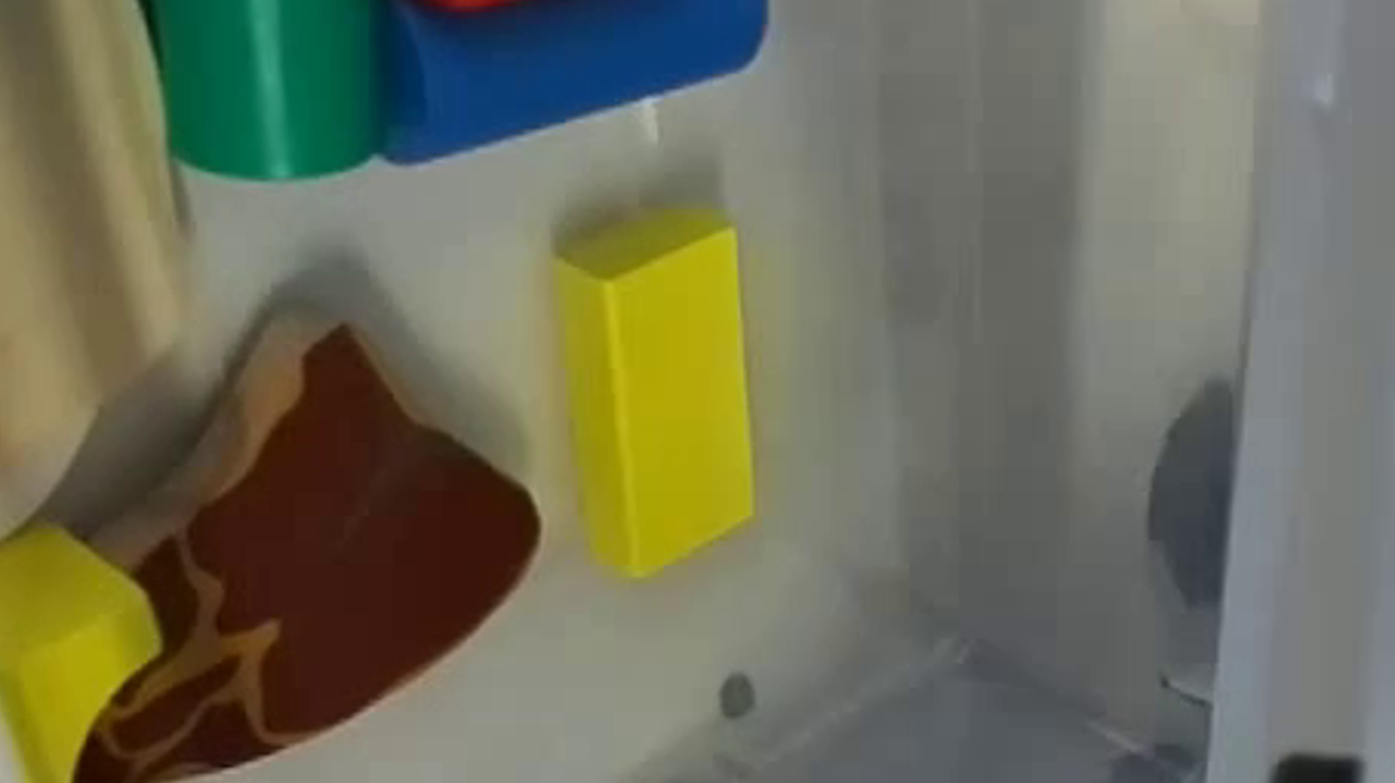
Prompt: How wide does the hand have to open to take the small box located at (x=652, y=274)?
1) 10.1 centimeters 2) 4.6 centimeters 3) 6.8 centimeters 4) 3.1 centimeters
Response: 4) 3.1 centimeters

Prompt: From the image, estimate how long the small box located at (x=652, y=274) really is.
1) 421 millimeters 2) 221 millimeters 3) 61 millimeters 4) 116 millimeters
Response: 3) 61 millimeters

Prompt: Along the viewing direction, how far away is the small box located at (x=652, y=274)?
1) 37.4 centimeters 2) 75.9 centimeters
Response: 1) 37.4 centimeters

